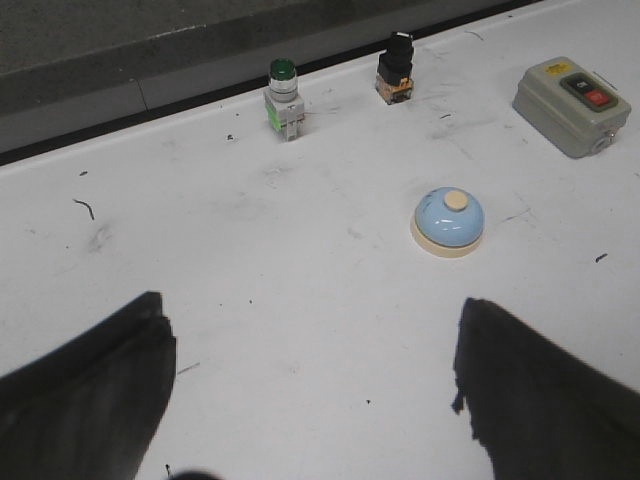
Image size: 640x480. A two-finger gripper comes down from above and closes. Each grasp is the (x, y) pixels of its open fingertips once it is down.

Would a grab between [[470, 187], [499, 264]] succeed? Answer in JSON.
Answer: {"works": false, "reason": "slips"}

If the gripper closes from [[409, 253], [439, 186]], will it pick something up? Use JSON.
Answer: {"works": true}

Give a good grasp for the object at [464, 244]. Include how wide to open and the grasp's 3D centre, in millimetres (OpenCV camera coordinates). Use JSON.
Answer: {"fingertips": [[417, 197], [469, 258]], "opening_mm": 75, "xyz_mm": [107, 8, 432]}

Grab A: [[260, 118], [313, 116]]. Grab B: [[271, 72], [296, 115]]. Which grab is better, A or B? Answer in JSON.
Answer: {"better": "B", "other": "misses"}

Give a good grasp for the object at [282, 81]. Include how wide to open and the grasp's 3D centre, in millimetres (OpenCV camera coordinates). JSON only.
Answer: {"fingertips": [[257, 92], [308, 91]], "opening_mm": 49, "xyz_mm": [-36, -121, 472]}

